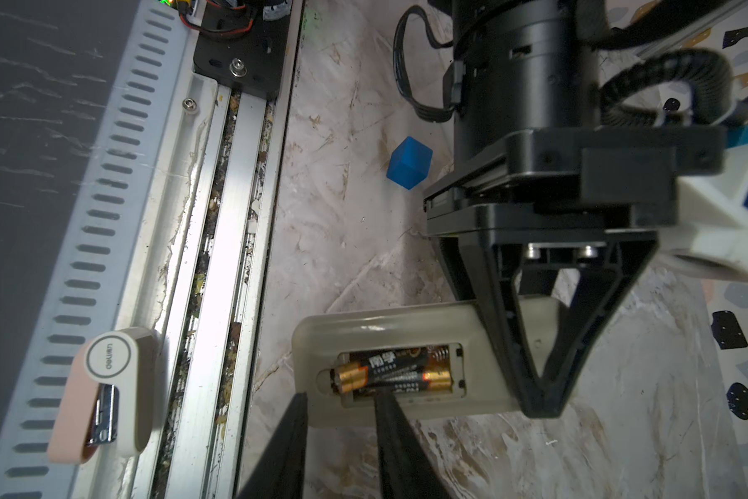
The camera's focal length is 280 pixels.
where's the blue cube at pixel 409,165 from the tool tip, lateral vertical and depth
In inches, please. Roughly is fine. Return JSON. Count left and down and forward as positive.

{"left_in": -3, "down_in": -1, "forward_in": 8}

